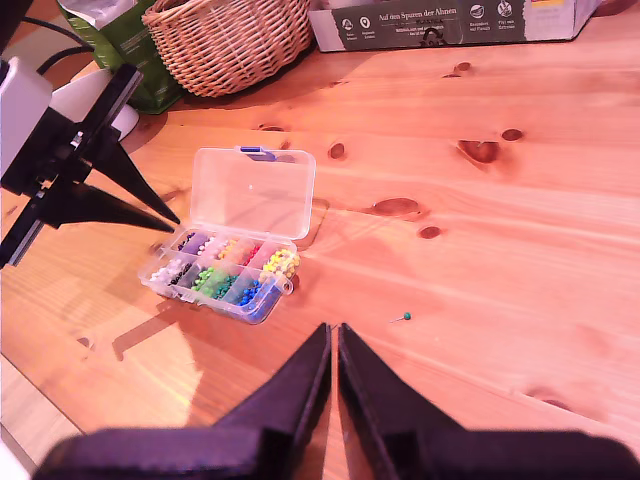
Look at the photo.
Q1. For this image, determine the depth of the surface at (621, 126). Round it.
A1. Looks like 0.31 m.

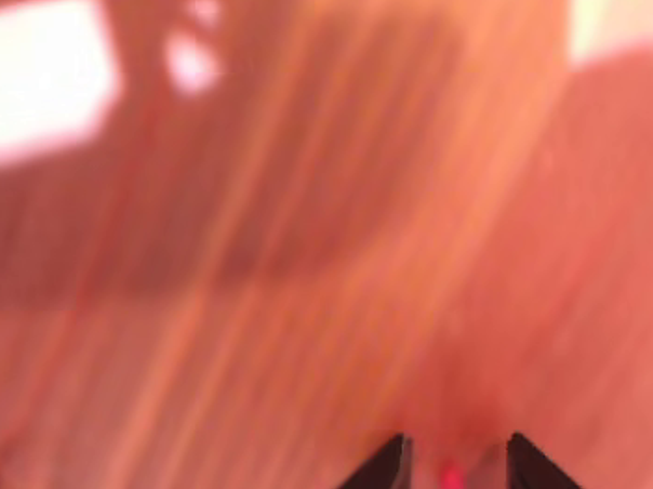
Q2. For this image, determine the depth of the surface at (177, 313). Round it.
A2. Looks like 0.13 m.

